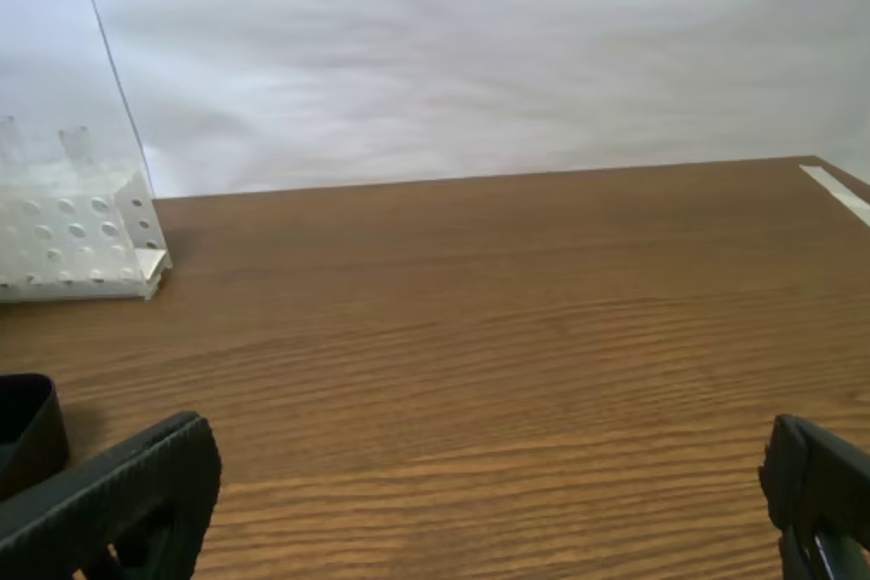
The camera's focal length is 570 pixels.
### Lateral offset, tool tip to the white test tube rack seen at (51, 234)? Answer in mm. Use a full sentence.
Seen from the wrist camera, the white test tube rack seen at (51, 234) is offset from the fingertips by 333 mm to the left.

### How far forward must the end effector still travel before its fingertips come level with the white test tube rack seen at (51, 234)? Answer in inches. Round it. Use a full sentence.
The forward distance from the fingertips along the gripper's pointing direction to the white test tube rack seen at (51, 234) is 10 in.

